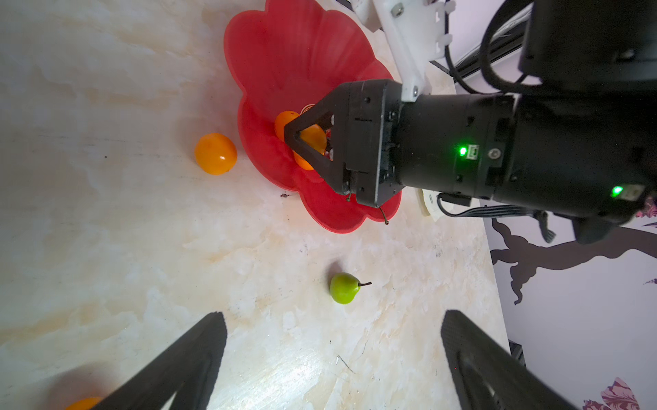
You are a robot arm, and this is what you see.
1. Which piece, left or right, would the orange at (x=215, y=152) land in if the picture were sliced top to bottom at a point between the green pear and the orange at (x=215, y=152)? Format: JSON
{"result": "left"}
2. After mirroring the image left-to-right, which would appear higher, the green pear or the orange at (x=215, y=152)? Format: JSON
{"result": "the orange"}
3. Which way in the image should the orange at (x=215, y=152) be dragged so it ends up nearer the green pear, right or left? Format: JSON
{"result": "right"}
